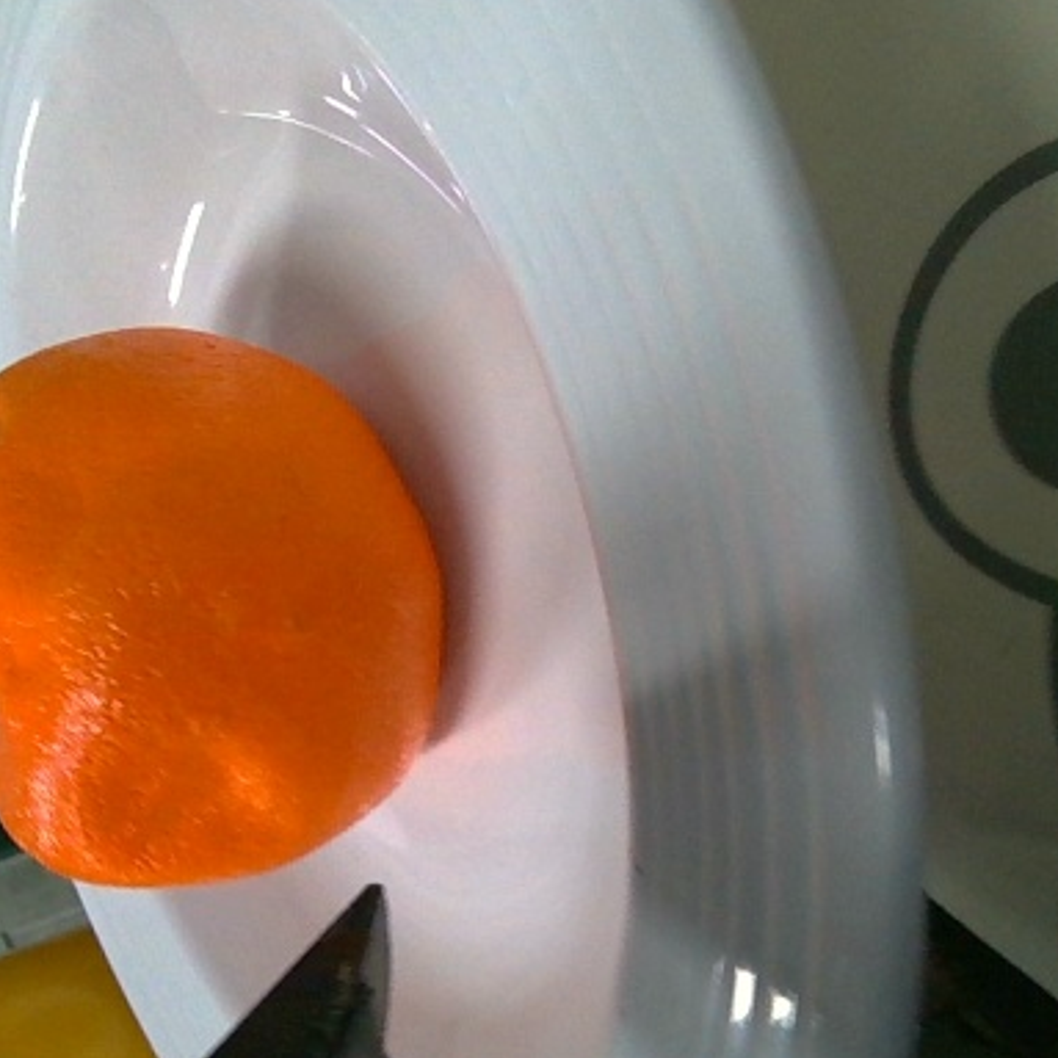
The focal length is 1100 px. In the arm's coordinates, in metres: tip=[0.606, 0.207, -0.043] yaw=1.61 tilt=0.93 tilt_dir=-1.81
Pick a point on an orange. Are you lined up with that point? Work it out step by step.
Orange: at (183, 598)
Where the gripper would land, going straight down: (612, 915)
Offset right in the picture ≈ -0.050 m
Offset up in the picture ≈ 0.022 m
Picture right, in the arm's axes = (cos(yaw), sin(yaw)) = (cos(1.61), sin(1.61)) = (-0.039, 0.999)
Picture up, in the arm's axes = (-sin(yaw), cos(yaw)) = (-0.999, -0.039)
Move = offset right × picture right + offset up × picture up = -0.050 × (-0.039, 0.999) + 0.022 × (-0.999, -0.039) = (-0.020, -0.051) m
Target = tip + move = (0.606, 0.207) + (-0.020, -0.051) = (0.586, 0.156) m
Distance to move = √((-0.020)² + (-0.051)²) = 0.055 m
Lined up (within 0.02 m)? 0.055 ≥ 0.02, so no
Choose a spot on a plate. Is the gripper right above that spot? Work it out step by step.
Plate: at (515, 214)
Where the gripper would land, going straight down: (612, 915)
Offset right in the picture ≈ -0.009 m
Offset up in the picture ≈ 0.059 m
Picture right, in the arm's axes = (cos(yaw), sin(yaw)) = (cos(1.61), sin(1.61)) = (-0.039, 0.999)
Picture up, in the arm's axes = (-sin(yaw), cos(yaw)) = (-0.999, -0.039)
Move = offset right × picture right + offset up × picture up = -0.009 × (-0.039, 0.999) + 0.059 × (-0.999, -0.039) = (-0.059, -0.011) m
Target = tip + move = (0.606, 0.207) + (-0.059, -0.011) = (0.547, 0.196) m
Distance to move = √((-0.059)² + (-0.011)²) = 0.060 m
Lined up (within 0.02 m)? 0.060 ≥ 0.02, so no
